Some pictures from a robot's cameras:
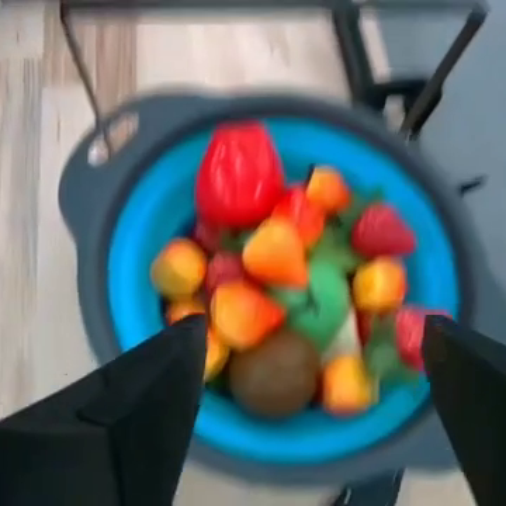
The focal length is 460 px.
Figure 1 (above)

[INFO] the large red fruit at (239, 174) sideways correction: 2.9 cm left.
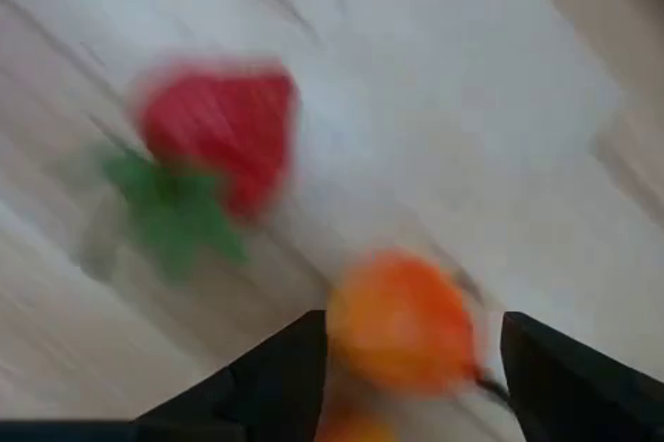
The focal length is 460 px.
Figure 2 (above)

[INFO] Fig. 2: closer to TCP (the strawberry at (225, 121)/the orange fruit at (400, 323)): The orange fruit.
